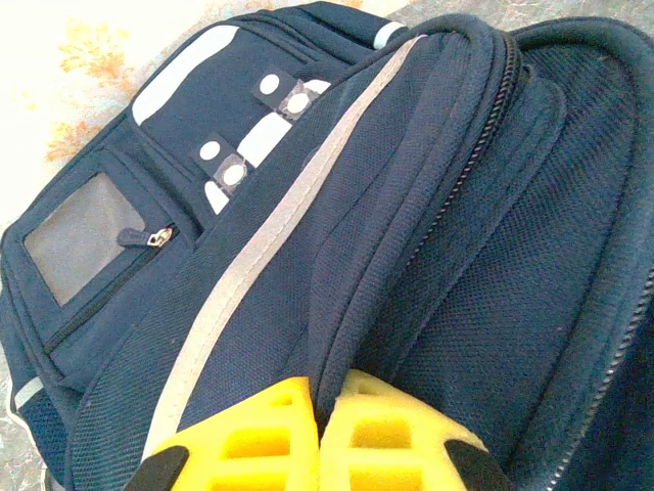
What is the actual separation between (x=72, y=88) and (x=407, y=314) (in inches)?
14.51

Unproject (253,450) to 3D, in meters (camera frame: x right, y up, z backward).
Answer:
(-0.012, -0.035, -0.069)

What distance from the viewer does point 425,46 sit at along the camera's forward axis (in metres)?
0.114

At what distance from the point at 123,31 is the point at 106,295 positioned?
211mm

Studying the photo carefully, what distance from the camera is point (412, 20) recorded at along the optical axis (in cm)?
39.0

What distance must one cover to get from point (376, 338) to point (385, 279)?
0.016 m

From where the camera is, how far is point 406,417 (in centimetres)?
7.0

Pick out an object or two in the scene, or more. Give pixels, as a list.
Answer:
- bag (254, 256)

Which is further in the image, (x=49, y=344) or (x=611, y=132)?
(x=49, y=344)

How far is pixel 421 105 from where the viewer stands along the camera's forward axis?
97 mm

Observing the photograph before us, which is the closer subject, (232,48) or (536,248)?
(536,248)

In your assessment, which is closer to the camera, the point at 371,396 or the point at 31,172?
the point at 371,396

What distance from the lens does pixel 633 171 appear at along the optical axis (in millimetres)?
84

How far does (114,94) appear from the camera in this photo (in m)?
0.356

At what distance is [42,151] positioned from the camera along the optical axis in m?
0.369

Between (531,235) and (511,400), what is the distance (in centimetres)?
3.6

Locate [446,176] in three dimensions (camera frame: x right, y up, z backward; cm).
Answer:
(2.6, 1.5, -8.5)

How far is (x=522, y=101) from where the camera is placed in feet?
0.313
